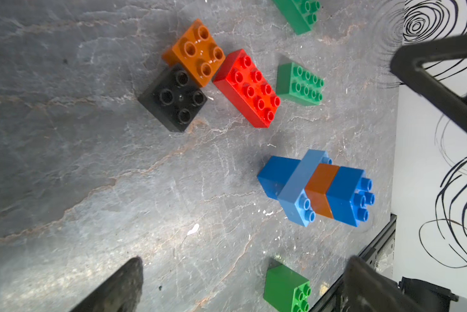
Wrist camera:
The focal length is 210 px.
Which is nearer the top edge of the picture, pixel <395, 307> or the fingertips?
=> the fingertips
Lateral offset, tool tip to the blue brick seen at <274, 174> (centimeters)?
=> right 3.3
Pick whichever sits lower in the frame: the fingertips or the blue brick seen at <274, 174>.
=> the fingertips
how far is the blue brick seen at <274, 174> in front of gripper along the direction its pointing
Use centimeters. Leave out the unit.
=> 11.8
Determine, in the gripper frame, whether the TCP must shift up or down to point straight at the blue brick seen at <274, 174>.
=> down
